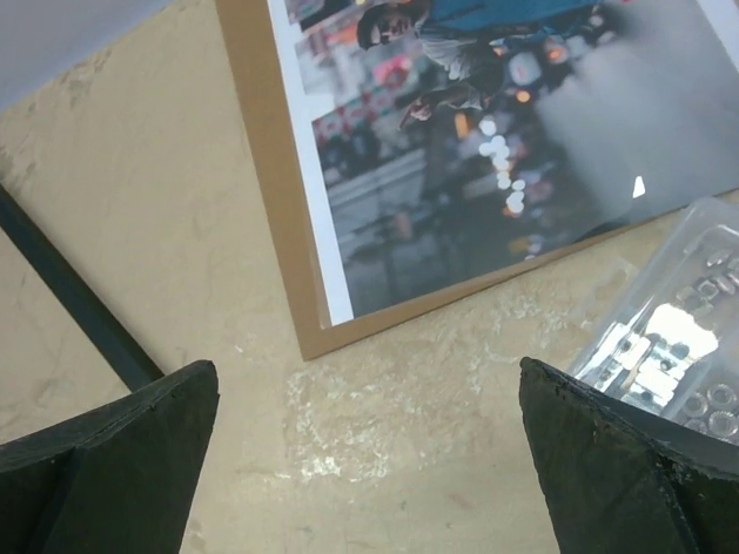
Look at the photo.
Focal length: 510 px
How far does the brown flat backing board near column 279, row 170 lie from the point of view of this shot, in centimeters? 41.1cm
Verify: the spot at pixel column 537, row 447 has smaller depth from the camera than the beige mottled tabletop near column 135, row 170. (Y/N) Y
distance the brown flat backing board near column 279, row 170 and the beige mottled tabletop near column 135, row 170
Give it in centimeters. 16.7cm
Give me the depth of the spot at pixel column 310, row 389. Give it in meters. 0.358m
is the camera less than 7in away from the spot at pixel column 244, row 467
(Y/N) N
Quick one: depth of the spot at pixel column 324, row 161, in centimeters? 39.3cm
